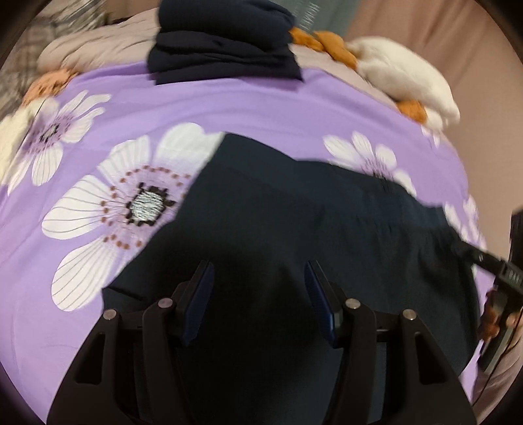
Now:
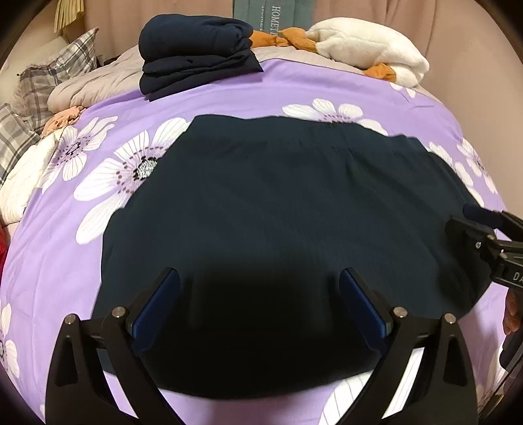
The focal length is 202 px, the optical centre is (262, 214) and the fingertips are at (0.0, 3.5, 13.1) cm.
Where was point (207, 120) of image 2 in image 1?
[240, 144]
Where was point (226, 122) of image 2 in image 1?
[266, 154]
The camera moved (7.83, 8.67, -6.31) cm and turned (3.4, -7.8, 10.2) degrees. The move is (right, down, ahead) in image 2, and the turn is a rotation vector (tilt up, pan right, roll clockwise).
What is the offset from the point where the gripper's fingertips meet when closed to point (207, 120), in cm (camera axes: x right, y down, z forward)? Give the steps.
In image 1: (240, 144)
Lens distortion: too large to triangulate
Depth ~ 28.3 cm
Right of the camera ~ -8.5 cm
Down from the camera ~ -14.8 cm
From the fingertips = (right, down, depth) - fingertips = (-8.5, -14.8, 28.3) - (0.0, 3.5, 13.1) = (-8.5, -18.3, 15.2) cm
Between the fingers? no
